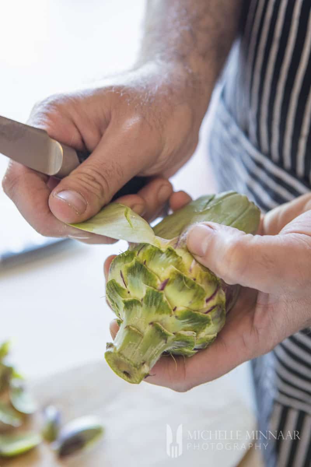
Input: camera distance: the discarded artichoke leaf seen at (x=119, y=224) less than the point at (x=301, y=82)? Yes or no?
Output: yes
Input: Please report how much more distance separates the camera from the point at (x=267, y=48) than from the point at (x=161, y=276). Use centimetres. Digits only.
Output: 14.0
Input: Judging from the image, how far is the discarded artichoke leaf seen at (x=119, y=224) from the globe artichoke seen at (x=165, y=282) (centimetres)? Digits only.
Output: 4.9
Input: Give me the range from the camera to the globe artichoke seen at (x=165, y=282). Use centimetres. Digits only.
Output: 38.0
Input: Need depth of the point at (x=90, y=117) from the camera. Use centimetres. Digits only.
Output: 47.4
